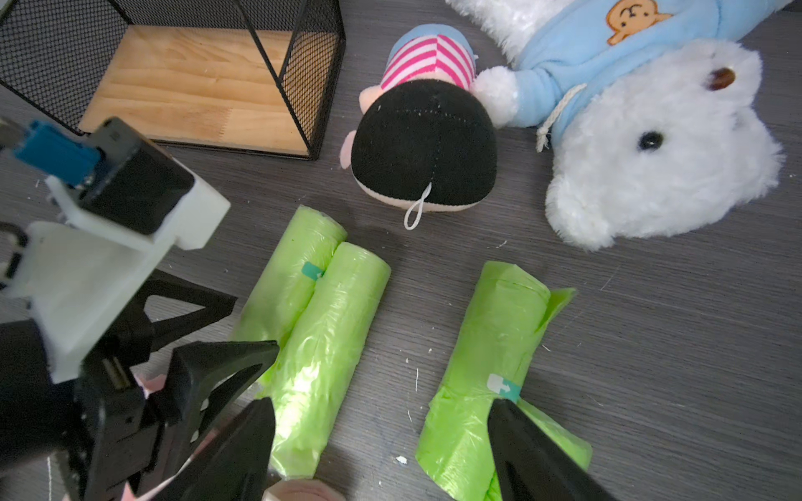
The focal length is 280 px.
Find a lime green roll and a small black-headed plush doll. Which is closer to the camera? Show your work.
Lime green roll: pixel (313, 235), depth ≈ 23.3 cm
Small black-headed plush doll: pixel (419, 150), depth ≈ 19.0 cm
Comparison: 19.0 < 23.3
Closer: small black-headed plush doll
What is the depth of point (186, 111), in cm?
32.0
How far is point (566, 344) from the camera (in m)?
0.23
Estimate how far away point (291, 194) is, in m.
0.29
